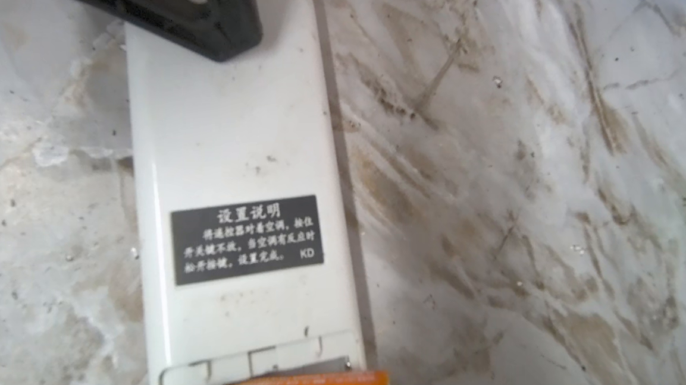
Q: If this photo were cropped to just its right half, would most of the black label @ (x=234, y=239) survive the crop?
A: no
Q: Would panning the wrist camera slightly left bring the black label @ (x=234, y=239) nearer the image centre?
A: yes
